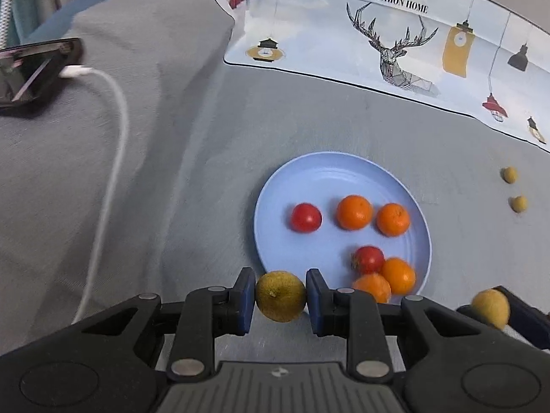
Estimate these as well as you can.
[request] Seen from the wrist camera, is moving the grey cloth at (212, 126) toward the small red tomato at (306, 217) a move to the right or to the left?
[A] left [B] right
[reply] B
[request] Which way along the image's horizontal axis does the grey cloth at (212, 126) need to go to meet the plate at (320, 179)? Pick left or right.
[A] left [B] right
[reply] B
[request] The small red tomato at (306, 217) narrower than 14mm?
[A] No [B] Yes
[reply] A
[request] For the small red tomato at (306, 217) to reach the grey cloth at (212, 126), which vertical direction in the image does it need to move?
[A] up [B] down
[reply] A
